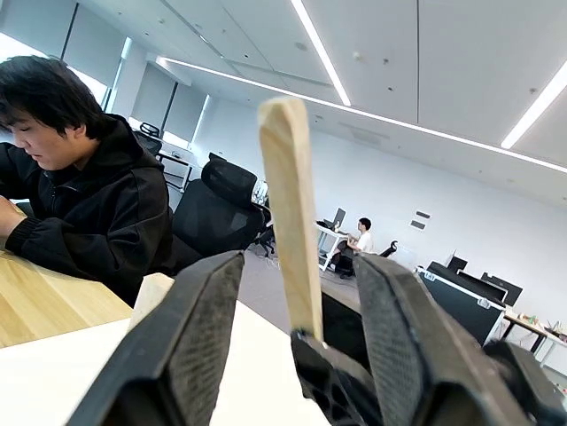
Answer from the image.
Operator: The surface at (133, 167) is it farther from camera than the surface at (63, 319)?
[A] No
[B] Yes
Robot: [B]
Operator: what is distance of the surface at (54, 107) to the camera
[A] 117 inches
[B] 68 inches
[C] 39 inches
[D] 23 inches
Robot: [D]
Operator: For the surface at (366, 317) and the surface at (30, 248), which is farther from the camera?
[A] the surface at (366, 317)
[B] the surface at (30, 248)
Robot: [B]
Operator: So how far away from us is the surface at (118, 214) in this picture?
[A] 45 inches
[B] 26 inches
[C] 76 inches
[D] 129 inches
Robot: [B]
Operator: How far away does the surface at (13, 409) sit from the point where this was shot?
[A] 6 inches
[B] 12 inches
Robot: [B]
Operator: Tell me how far it is between the surface at (13, 409) and the surface at (54, 107).
[A] 23 inches
[B] 41 inches
[C] 13 inches
[D] 7 inches
Robot: [A]
Operator: How much distance lies between the surface at (30, 248) and the surface at (133, 167), point to point?
[A] 25 inches
[B] 12 inches
Robot: [B]
